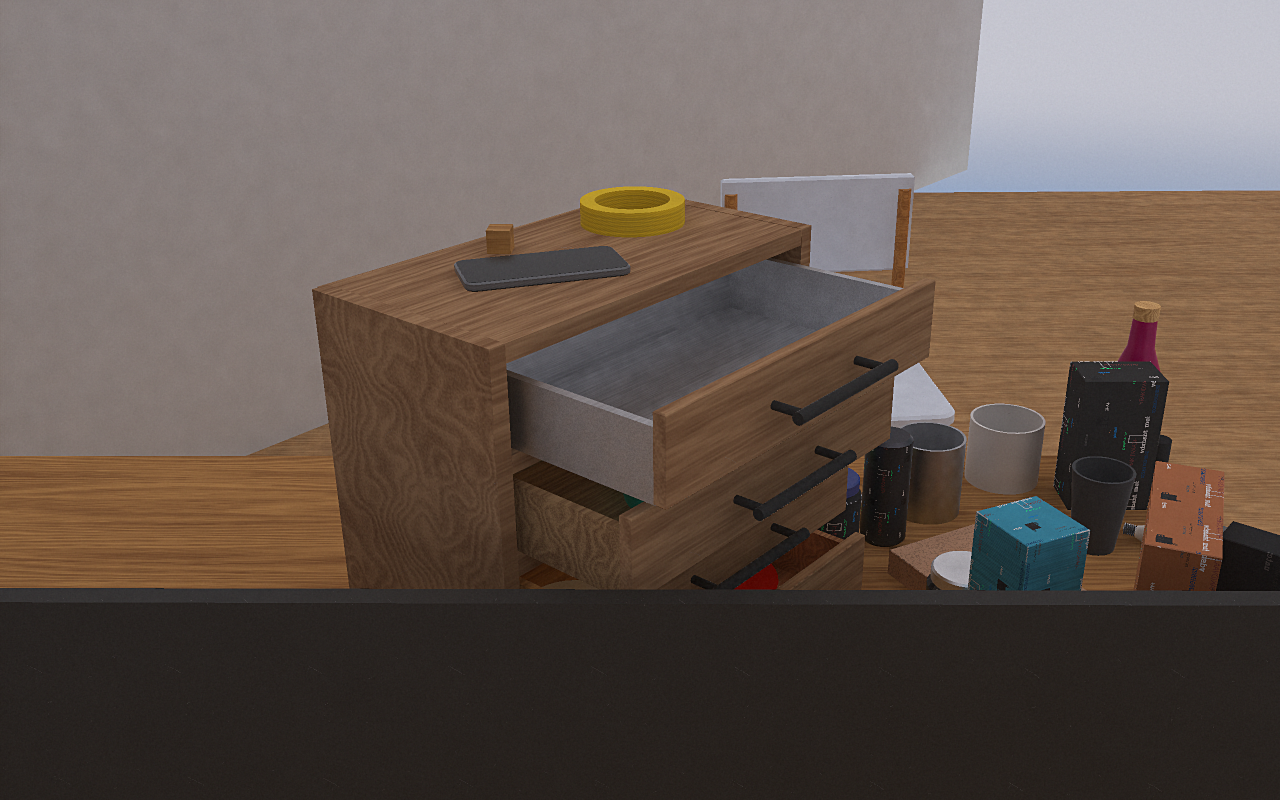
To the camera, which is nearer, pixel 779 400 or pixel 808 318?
pixel 779 400

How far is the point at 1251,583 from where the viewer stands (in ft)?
3.58

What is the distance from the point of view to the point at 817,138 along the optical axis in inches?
203.28

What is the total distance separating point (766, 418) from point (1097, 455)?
68.4 cm

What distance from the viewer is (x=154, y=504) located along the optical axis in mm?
1559

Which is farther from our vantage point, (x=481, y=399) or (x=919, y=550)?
(x=919, y=550)

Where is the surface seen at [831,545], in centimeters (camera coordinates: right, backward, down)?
(20.1, -130.5, 15.3)

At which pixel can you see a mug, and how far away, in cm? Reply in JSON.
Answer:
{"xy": [935, 472], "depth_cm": 146.0}

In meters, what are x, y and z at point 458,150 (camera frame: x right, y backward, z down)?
(-0.540, -3.690, -0.742)

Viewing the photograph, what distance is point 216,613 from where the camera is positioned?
37.10 inches

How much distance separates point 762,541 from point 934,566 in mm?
174

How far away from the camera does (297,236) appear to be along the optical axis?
131.30 inches

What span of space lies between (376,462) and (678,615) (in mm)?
323

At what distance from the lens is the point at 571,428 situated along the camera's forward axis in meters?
0.94

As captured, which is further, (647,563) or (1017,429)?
(1017,429)

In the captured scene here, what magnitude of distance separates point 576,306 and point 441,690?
326 millimetres

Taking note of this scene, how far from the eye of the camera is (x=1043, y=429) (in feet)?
5.06

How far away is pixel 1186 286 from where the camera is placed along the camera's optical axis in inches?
180.76
